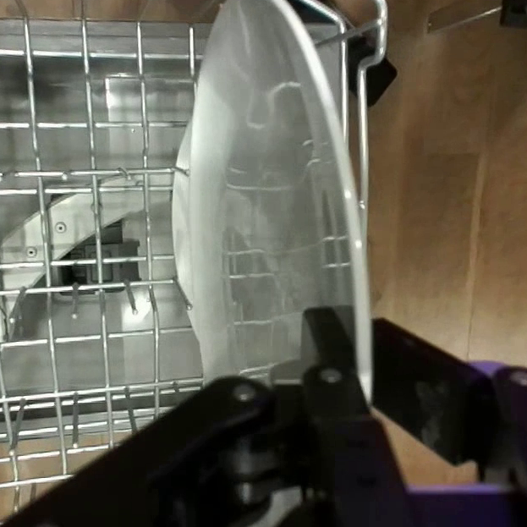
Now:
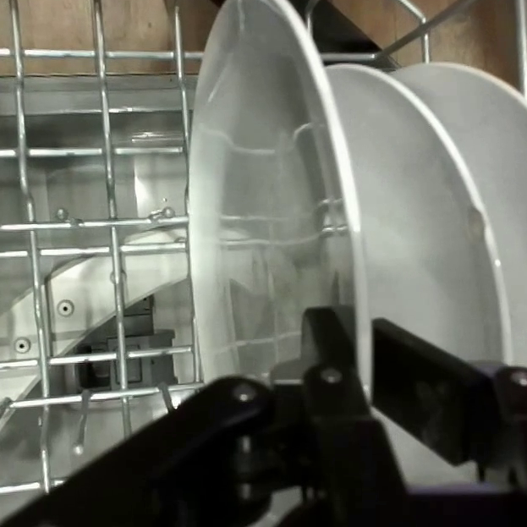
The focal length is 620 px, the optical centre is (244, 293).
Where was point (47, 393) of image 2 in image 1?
[49, 284]
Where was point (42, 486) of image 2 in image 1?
[49, 342]
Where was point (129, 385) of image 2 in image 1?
[104, 281]
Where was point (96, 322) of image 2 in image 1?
[81, 237]
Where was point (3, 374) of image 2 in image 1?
[19, 271]
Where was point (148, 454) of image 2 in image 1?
on the gripper
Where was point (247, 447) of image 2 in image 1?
on the gripper
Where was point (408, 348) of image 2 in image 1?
on the gripper
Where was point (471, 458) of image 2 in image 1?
on the gripper
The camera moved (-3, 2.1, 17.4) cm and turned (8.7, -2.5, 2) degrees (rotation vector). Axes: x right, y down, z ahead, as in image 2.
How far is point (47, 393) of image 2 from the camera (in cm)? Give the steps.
Same point in image 1: (49, 284)
Lens distortion: small
Without the rotation = (49, 284) rotated by (-8.7, 2.5, -2) degrees = (78, 385)
Parallax in x = 78 - 47 = 31 px
Pixels from centre = 78 - 244 = -166 px
Depth = (focal length * move right - pixels from centre * move ahead) / parallax = (620 * (-3) - (-166) * 17.4) / 31 = (-1860 - (-2888.4)) / 31 = 1028.4 / 31 = 33.2 cm
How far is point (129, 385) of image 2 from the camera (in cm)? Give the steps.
Same point in image 1: (104, 281)
Lens distortion: small
Without the rotation = (104, 281) rotated by (-8.7, 2.5, -2) degrees = (132, 380)
Parallax in y = 380 - 385 = -5 px, too small to triangulate
Estimated depth ≈ 34.8 cm
